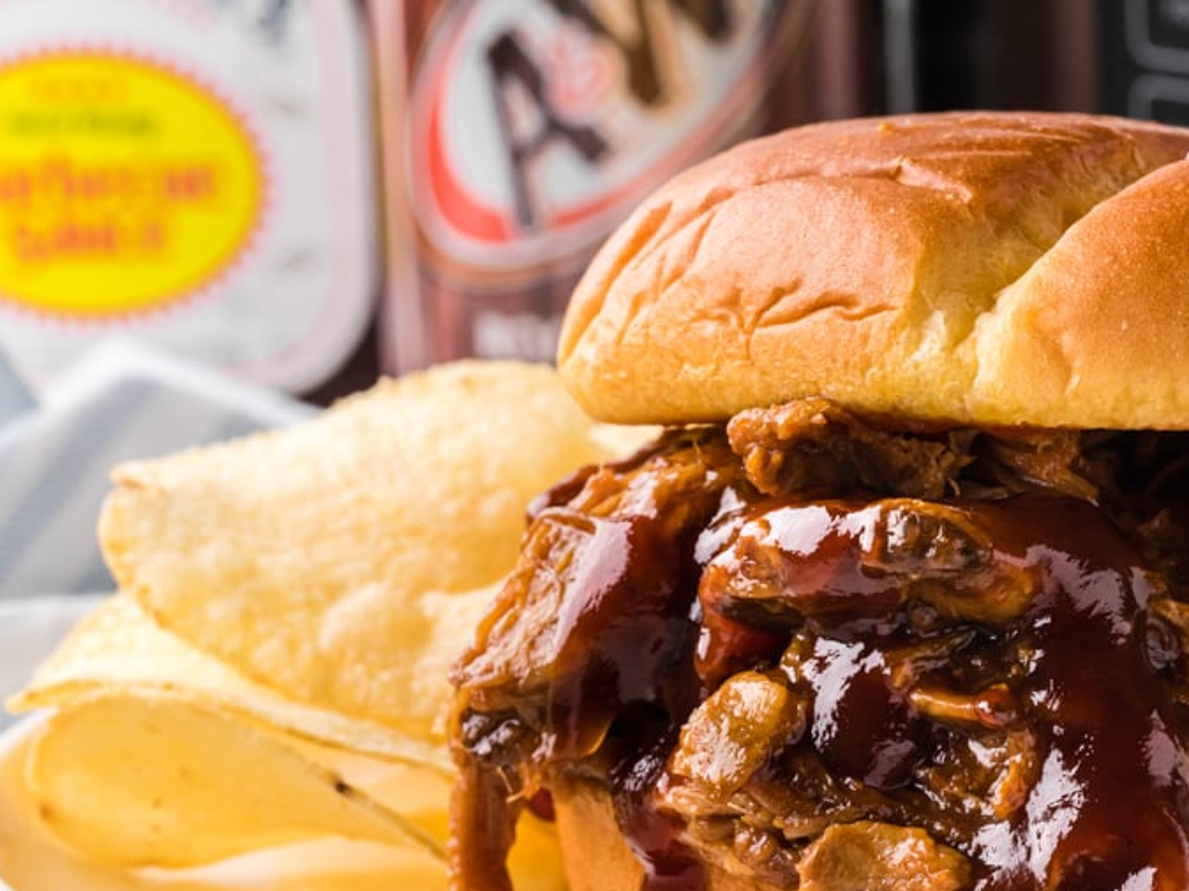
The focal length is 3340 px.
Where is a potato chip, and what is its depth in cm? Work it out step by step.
Location: (350, 537)
Edge pixels: (150, 613), (595, 443)
Span in pixels = √((595 - 150)² + (613 - 443)²) = 476 px
Real span ≈ 5.3 cm
Distance = focal length · real span / span in pixels = 3340 · 5.3 / 476 = 37.2 cm
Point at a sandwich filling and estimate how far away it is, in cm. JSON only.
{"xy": [1087, 688], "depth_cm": 28.6}
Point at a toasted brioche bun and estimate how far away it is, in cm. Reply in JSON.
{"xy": [1149, 351], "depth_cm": 28.7}
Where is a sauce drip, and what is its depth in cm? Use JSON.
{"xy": [1087, 720], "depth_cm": 28.4}
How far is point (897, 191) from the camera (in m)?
0.299
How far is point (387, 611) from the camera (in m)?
0.362
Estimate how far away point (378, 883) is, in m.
0.359
